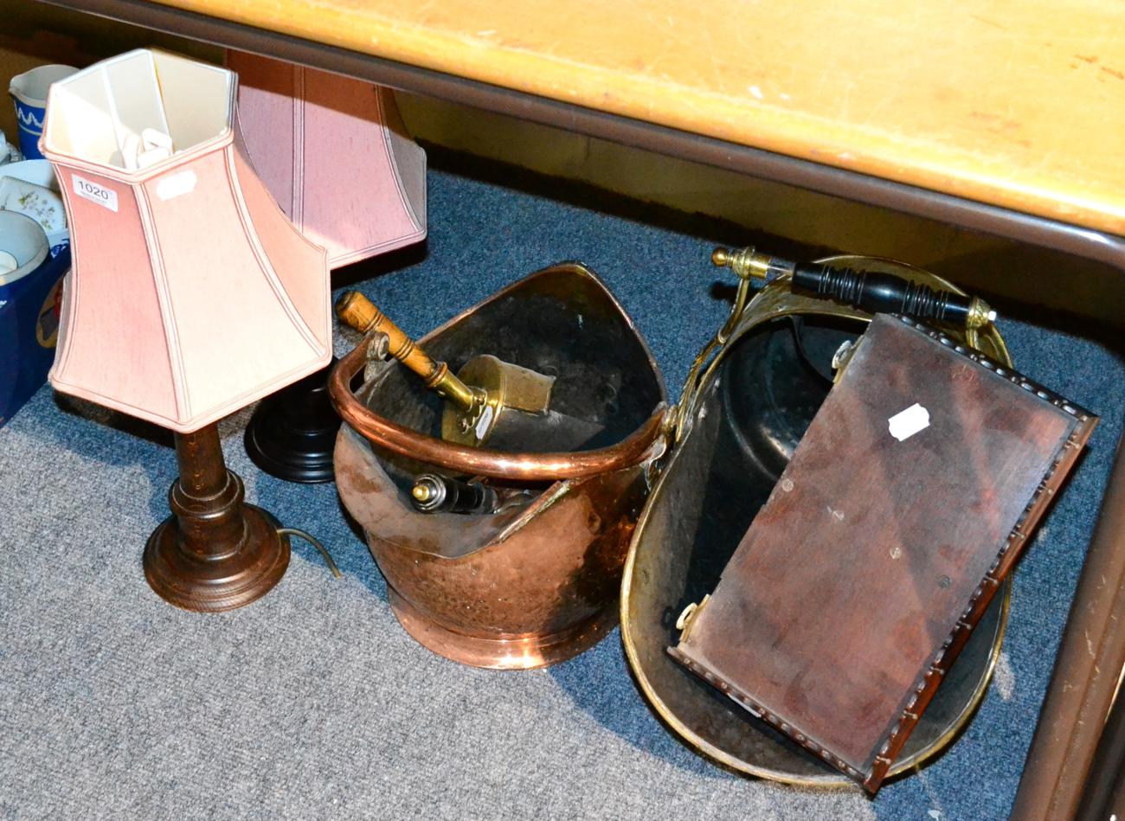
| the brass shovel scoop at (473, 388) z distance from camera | 1.66m |
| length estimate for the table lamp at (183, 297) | 0.41m |
